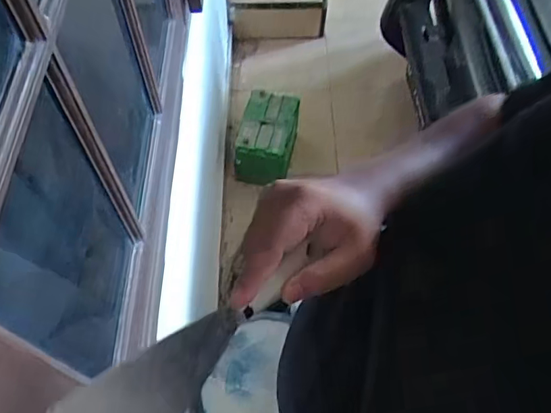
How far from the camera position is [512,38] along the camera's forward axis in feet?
3.512

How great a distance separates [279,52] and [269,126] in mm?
399

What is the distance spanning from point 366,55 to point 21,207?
75.74 inches

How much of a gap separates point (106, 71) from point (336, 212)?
52.7 cm

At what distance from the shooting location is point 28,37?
366 millimetres

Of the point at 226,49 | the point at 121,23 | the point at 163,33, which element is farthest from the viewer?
the point at 226,49

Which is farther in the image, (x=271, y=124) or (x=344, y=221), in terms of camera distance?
(x=271, y=124)

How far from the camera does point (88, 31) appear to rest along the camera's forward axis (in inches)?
26.62

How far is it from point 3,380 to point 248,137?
4.073 ft

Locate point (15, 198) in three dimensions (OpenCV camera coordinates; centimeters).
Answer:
(-31.3, -0.9, 58.1)

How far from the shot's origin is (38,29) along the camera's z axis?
1.204ft

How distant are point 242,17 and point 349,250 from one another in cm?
161.8

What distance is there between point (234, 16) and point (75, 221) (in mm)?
1376

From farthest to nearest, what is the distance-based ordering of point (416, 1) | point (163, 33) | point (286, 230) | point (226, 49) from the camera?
point (226, 49)
point (416, 1)
point (163, 33)
point (286, 230)

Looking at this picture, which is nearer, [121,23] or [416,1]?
[121,23]

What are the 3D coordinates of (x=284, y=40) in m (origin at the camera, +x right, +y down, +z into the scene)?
(0.034, -0.634, 1.904)

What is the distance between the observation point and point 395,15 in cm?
149.1

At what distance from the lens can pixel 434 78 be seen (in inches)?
52.06

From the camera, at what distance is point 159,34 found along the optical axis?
1.008m

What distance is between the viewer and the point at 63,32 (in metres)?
0.664

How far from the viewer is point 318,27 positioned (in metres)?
1.975

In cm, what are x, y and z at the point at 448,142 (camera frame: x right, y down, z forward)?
(14.7, -5.5, 43.4)

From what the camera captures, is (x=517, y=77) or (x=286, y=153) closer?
(x=517, y=77)
